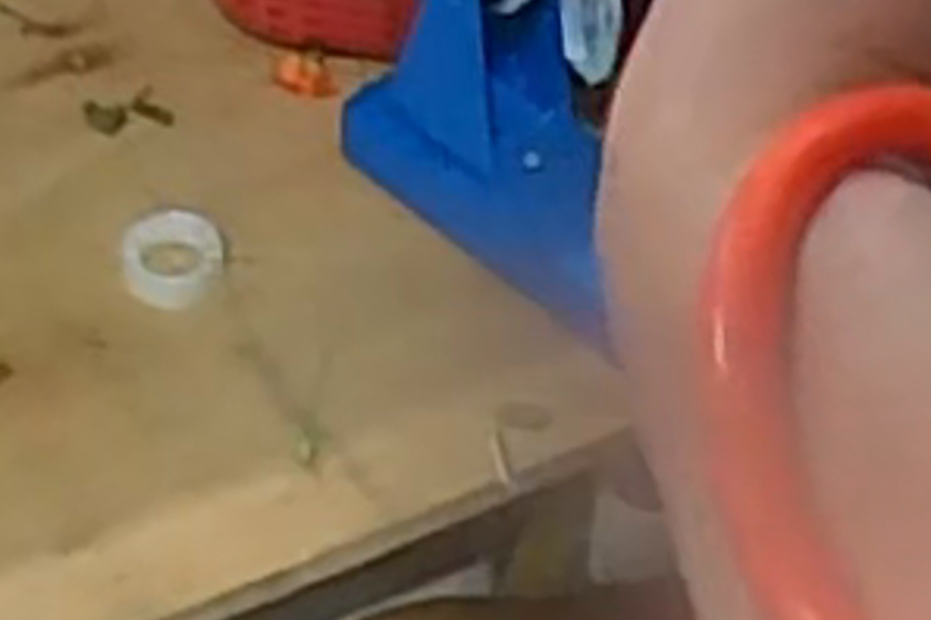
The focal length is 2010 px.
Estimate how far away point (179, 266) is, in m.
0.756
